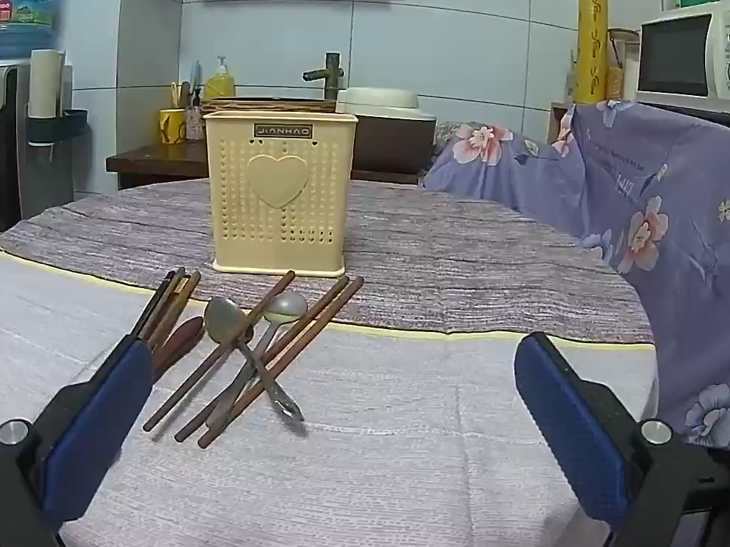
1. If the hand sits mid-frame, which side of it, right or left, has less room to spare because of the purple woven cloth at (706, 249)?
right
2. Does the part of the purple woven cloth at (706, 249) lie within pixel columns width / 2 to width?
yes
